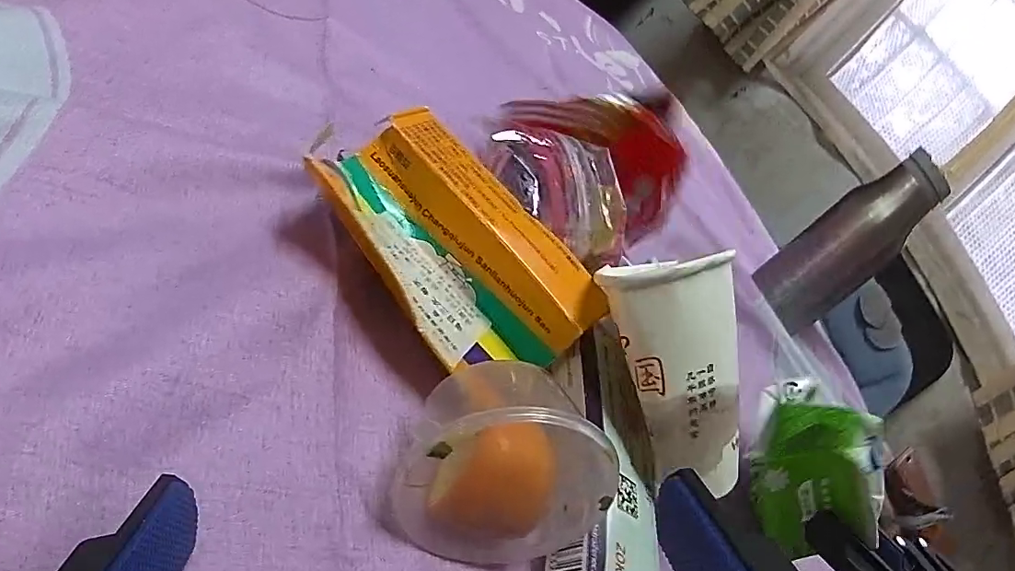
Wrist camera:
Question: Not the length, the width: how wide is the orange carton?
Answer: 2.9 cm

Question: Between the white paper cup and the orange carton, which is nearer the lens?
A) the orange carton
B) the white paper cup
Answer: B

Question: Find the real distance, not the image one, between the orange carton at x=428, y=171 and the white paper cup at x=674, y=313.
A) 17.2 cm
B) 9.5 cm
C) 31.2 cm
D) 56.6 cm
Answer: B

